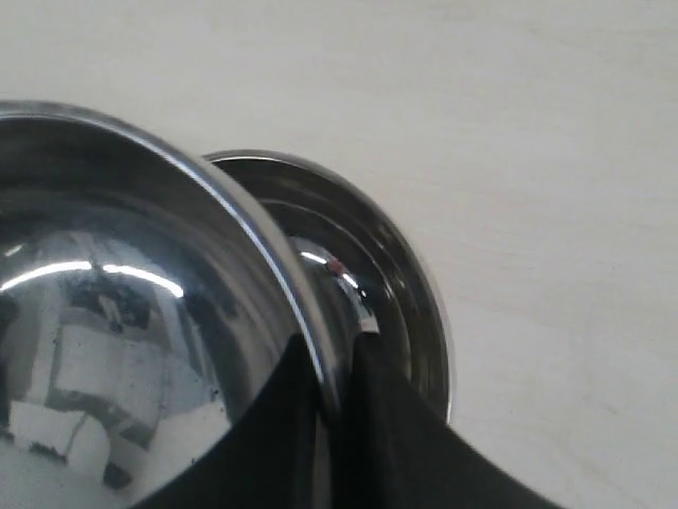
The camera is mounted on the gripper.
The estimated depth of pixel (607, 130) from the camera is 20 cm.
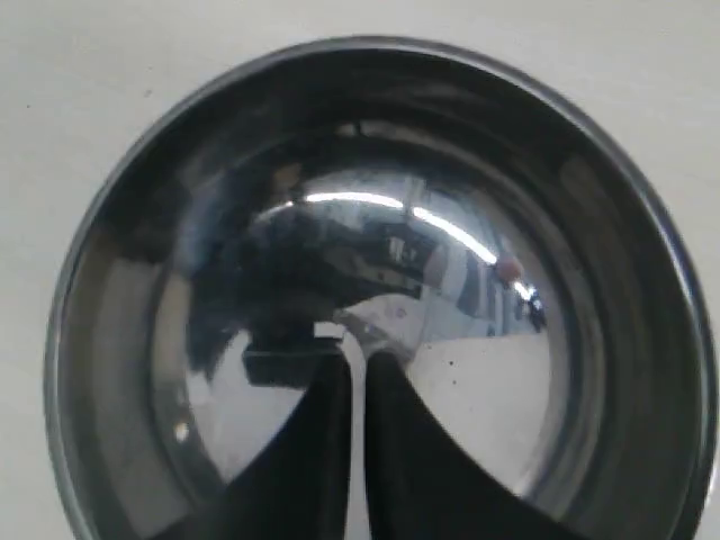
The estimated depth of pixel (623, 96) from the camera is 18 cm.
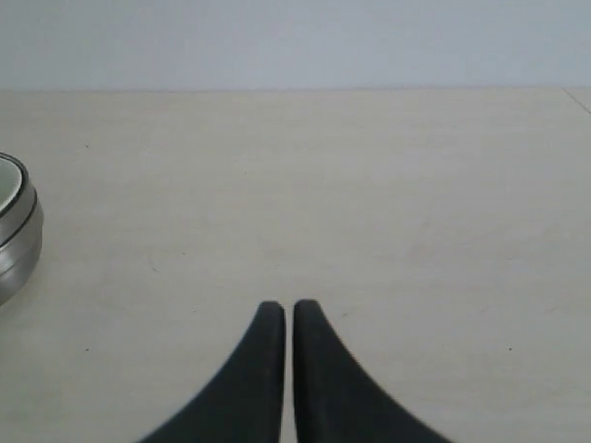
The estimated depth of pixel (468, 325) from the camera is 34 cm.
